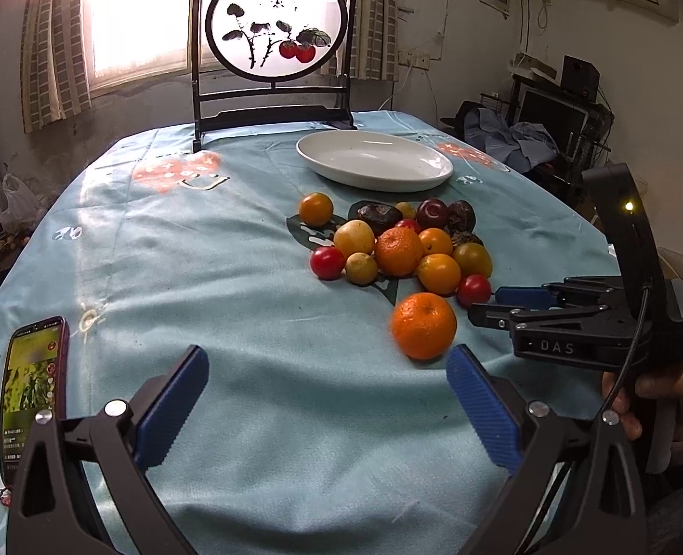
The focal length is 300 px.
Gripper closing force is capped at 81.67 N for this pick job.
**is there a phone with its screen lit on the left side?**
yes, at the left edge

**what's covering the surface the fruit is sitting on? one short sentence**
The fruit is on a light blue tablecloth.

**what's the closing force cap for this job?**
81.67 N

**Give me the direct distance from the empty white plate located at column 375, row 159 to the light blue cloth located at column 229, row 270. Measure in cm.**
35.4 cm

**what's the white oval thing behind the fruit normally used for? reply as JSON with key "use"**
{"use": "serving or holding food"}

